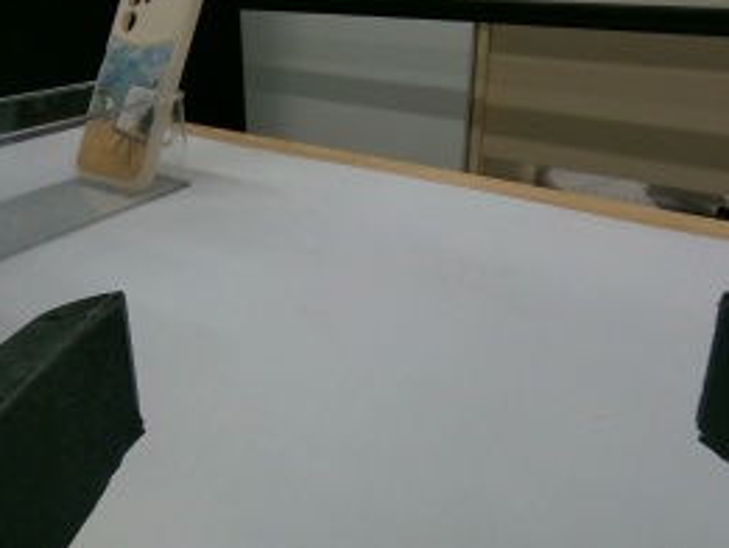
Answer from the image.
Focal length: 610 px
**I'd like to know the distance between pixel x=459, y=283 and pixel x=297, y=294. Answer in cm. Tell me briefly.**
~9.2cm

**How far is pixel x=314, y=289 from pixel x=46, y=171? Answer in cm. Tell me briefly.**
Approximately 19.8cm.

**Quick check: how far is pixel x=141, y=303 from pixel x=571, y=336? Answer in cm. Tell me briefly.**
Around 22.5cm, point to point.

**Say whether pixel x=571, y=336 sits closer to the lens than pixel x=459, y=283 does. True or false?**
true

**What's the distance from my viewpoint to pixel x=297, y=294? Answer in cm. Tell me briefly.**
About 33.6cm from the camera.

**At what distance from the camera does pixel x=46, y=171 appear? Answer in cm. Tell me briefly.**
38.9cm.

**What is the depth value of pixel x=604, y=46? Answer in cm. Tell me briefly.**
Approximately 134.6cm.

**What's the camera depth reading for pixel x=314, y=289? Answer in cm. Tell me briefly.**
Roughly 34.0cm from the viewpoint.

